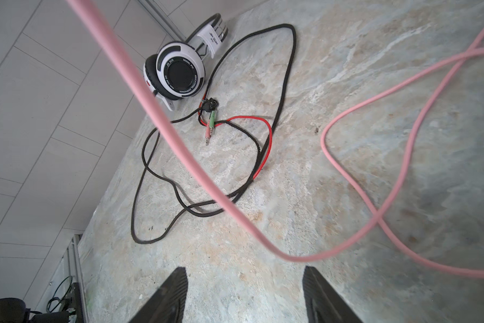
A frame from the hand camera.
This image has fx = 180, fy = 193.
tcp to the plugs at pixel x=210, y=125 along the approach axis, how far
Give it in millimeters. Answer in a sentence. The gripper's remaining advance to be level with the plugs at pixel x=210, y=125 is 266mm.
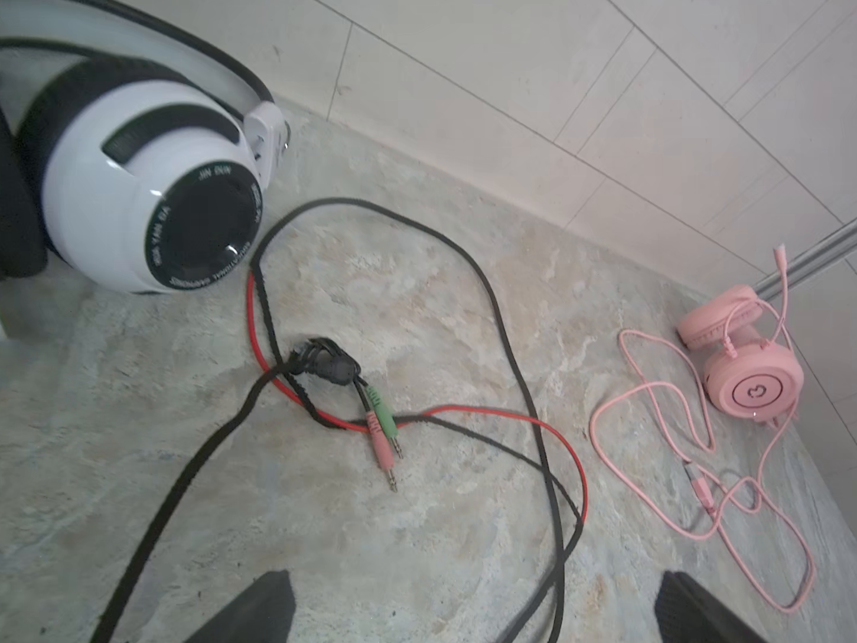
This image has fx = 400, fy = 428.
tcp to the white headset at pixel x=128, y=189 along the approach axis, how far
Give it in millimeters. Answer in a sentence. The gripper's remaining advance to be level with the white headset at pixel x=128, y=189 is 111mm.
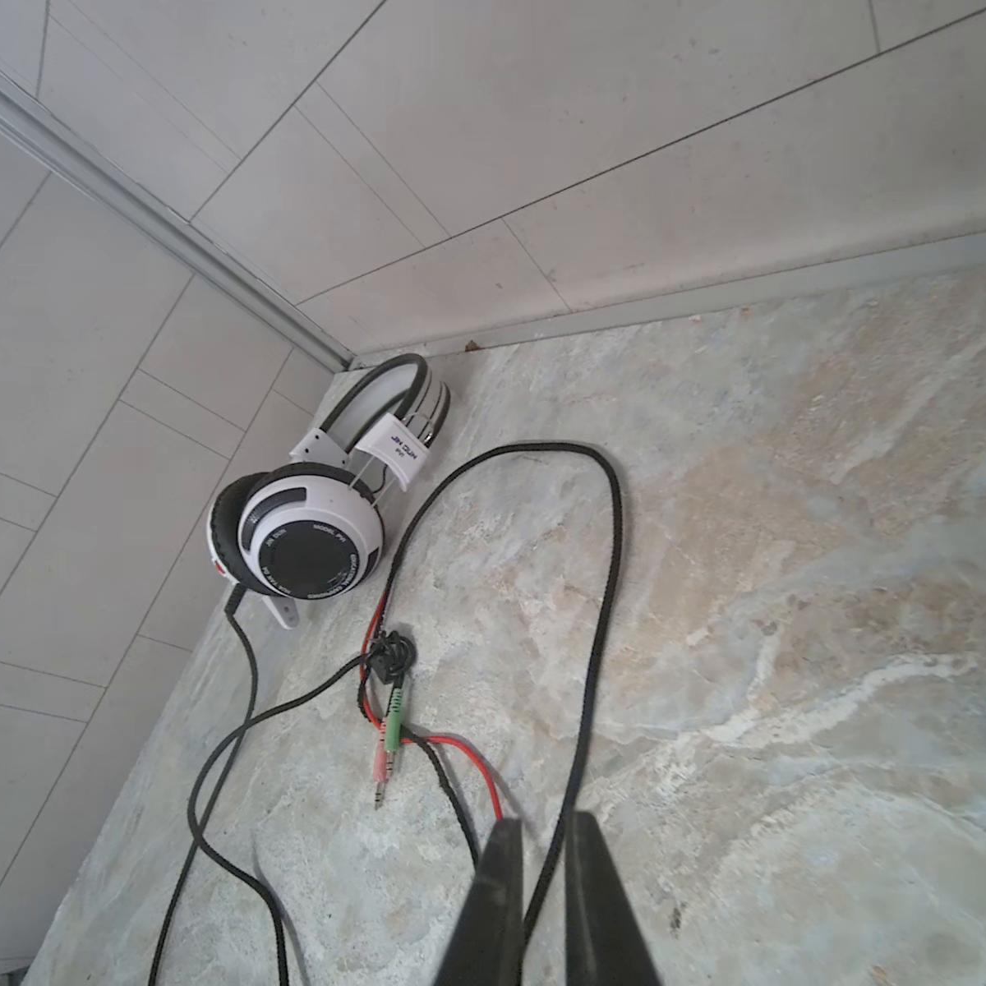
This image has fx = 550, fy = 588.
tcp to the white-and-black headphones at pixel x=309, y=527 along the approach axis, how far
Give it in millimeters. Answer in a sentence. The gripper's remaining advance to be level with the white-and-black headphones at pixel x=309, y=527 is 280mm.
